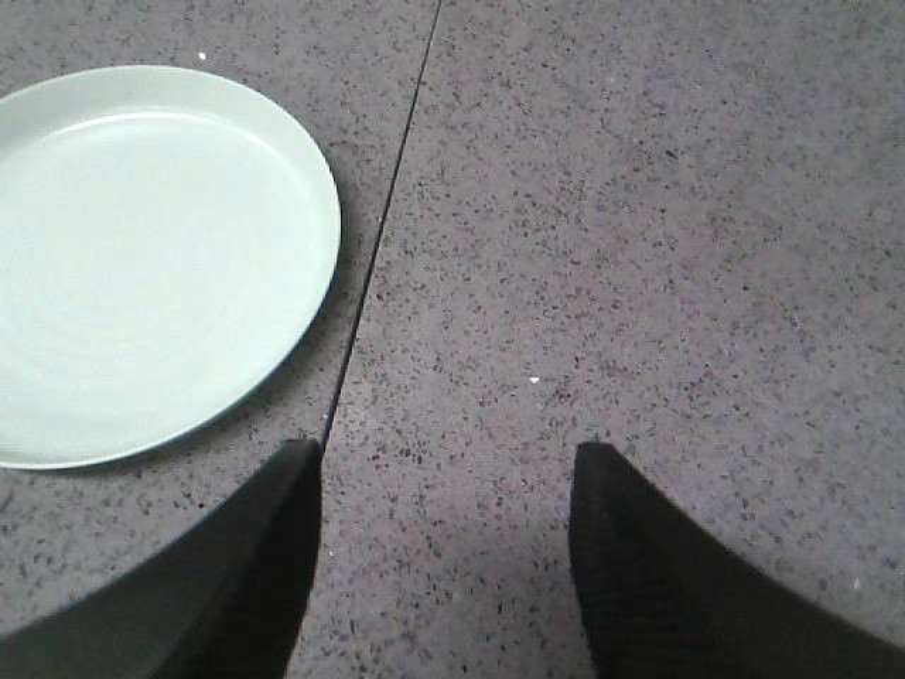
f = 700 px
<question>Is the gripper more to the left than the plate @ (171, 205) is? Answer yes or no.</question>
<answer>no</answer>
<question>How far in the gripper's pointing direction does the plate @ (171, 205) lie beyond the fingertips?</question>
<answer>8 in</answer>
